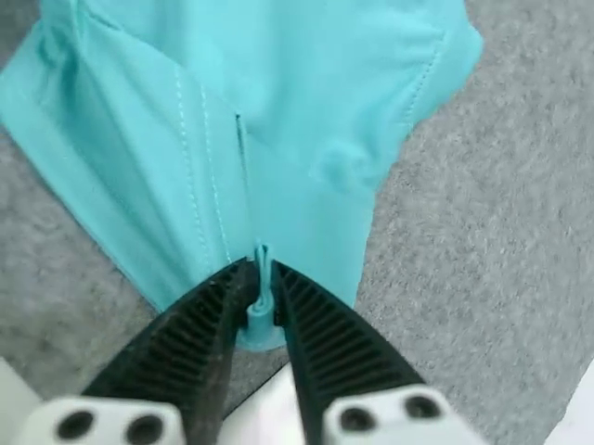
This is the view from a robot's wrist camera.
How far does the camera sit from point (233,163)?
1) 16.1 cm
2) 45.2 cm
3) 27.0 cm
1) 16.1 cm
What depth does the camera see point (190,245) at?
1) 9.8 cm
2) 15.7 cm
2) 15.7 cm
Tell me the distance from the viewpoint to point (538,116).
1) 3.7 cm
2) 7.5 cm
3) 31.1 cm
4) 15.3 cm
3) 31.1 cm
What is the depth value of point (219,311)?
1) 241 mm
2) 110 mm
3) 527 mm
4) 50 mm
2) 110 mm
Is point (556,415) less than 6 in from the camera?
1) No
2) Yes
1) No
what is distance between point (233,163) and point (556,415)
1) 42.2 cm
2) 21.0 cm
1) 42.2 cm
